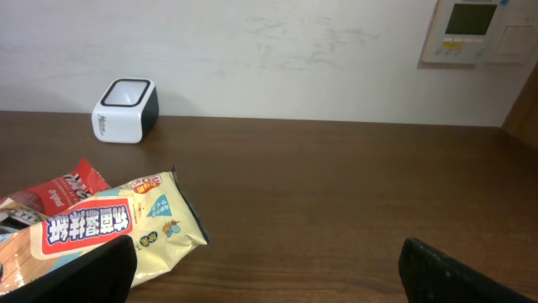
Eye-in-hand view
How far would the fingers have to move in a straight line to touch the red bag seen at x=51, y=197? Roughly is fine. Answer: 331 millimetres.
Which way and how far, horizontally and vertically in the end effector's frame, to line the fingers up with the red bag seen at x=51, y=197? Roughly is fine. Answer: Left by 250 millimetres, down by 108 millimetres.
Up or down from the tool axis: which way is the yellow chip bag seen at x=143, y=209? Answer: Down.
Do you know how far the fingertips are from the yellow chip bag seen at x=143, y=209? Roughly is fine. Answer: 237 millimetres.
